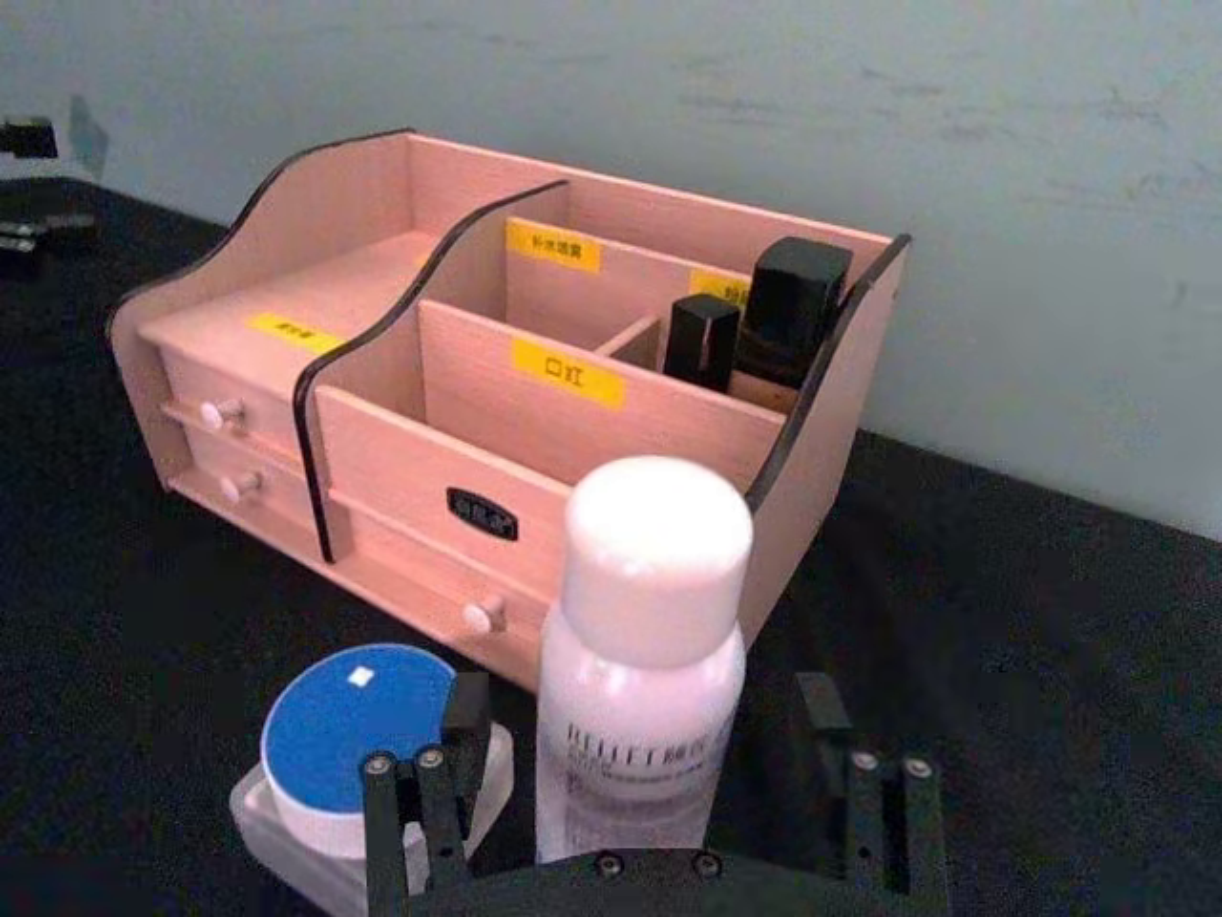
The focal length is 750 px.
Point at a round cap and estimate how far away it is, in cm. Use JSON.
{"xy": [655, 524], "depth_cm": 13.1}
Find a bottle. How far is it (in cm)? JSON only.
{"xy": [642, 667], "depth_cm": 13.8}
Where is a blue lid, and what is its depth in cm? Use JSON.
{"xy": [371, 698], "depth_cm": 20.6}
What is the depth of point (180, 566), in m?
0.320
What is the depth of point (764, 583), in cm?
27.7
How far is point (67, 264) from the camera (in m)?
0.577
